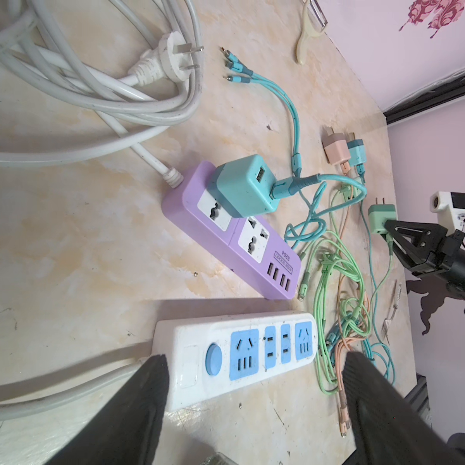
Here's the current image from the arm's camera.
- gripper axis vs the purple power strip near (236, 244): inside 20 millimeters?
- no
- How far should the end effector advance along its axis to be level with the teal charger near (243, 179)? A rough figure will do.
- 12 centimeters
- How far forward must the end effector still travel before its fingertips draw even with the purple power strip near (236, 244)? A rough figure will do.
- 14 centimeters
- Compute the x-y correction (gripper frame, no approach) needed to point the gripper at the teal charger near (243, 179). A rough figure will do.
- 1 centimeter to the left / 3 centimeters up
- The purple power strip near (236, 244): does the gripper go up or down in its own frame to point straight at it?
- down
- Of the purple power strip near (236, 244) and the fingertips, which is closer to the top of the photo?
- the purple power strip near (236, 244)
